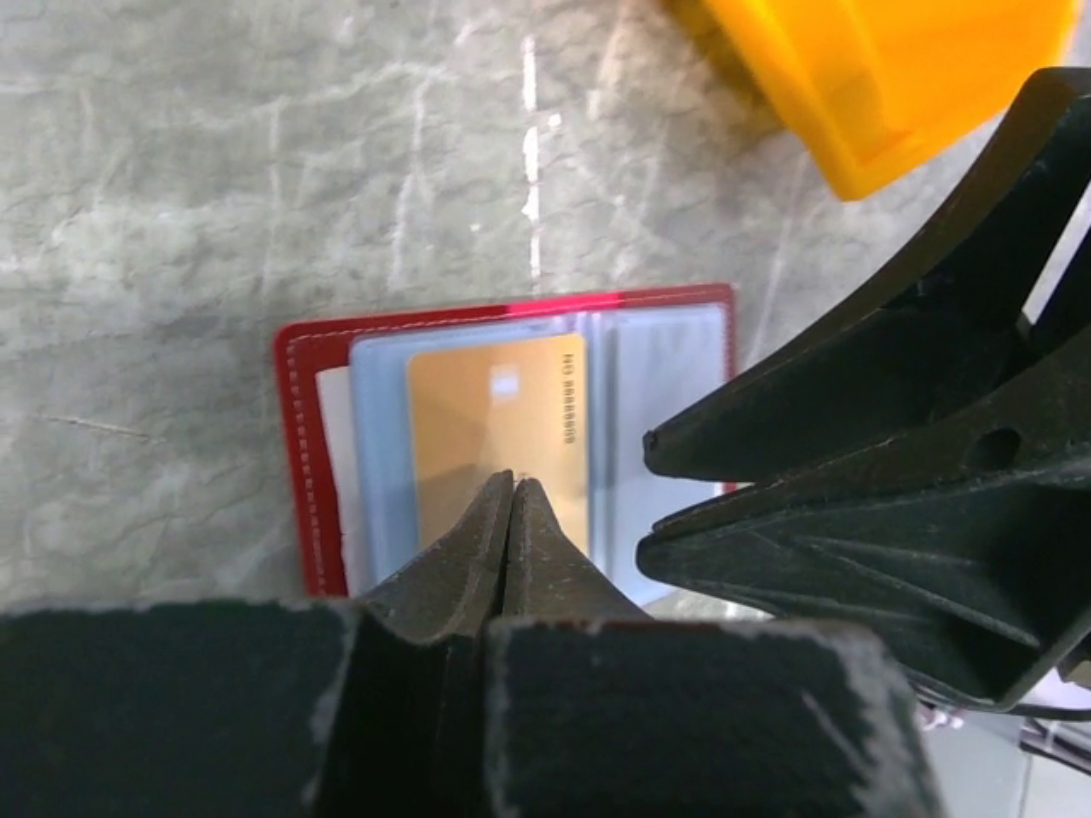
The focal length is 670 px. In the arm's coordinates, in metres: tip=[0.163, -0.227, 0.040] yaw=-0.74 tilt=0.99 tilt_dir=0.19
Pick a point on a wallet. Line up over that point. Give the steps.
Wallet: at (411, 404)
Going straight down, the gripper lands at: (462, 475)
Gap right in the image ~ -0.013 m
Gap up in the image ~ 0.019 m
Image right, in the arm's axes = (cos(yaw), sin(yaw)) = (cos(-0.74), sin(-0.74)) = (0.738, -0.674)
Image up, in the arm's axes = (-sin(yaw), cos(yaw)) = (0.674, 0.738)
Move = gap right * image right + gap up * image up = -0.013 * (0.738, -0.674) + 0.019 * (0.674, 0.738) = (0.003, 0.023) m
New position = tip + move = (0.163, -0.227) + (0.003, 0.023) = (0.166, -0.204) m
Distance to move = sqrt(0.003**2 + 0.023**2) = 0.023 m
Lined up before the move (within 0.02 m)? 0.023 >= 0.02, so no
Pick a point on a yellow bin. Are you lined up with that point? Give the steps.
Yellow bin: at (877, 80)
Going straight down, the gripper lands at: (462, 475)
Gap right in the image ~ 0.119 m
Gap up in the image ~ 0.110 m
Image right, in the arm's axes = (cos(yaw), sin(yaw)) = (cos(-0.74), sin(-0.74)) = (0.738, -0.674)
Image up, in the arm's axes = (-sin(yaw), cos(yaw)) = (0.674, 0.738)
Move = gap right * image right + gap up * image up = 0.119 * (0.738, -0.674) + 0.110 * (0.674, 0.738) = (0.162, 0.001) m
New position = tip + move = (0.163, -0.227) + (0.162, 0.001) = (0.325, -0.226) m
Distance to move = sqrt(0.162**2 + 0.001**2) = 0.162 m
Lined up (within 0.02 m)? 0.162 >= 0.02, so no
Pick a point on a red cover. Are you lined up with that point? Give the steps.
Red cover: at (309, 348)
Going straight down, the gripper lands at: (462, 475)
Gap right in the image ~ -0.033 m
Gap up in the image ~ 0.032 m
Image right, in the arm's axes = (cos(yaw), sin(yaw)) = (cos(-0.74), sin(-0.74)) = (0.738, -0.674)
Image up, in the arm's axes = (-sin(yaw), cos(yaw)) = (0.674, 0.738)
Move = gap right * image right + gap up * image up = -0.033 * (0.738, -0.674) + 0.032 * (0.674, 0.738) = (-0.003, 0.046) m
New position = tip + move = (0.163, -0.227) + (-0.003, 0.046) = (0.160, -0.181) m
Distance to move = sqrt((-0.003)**2 + 0.046**2) = 0.046 m
Lined up (within 0.02 m)? 0.046 >= 0.02, so no
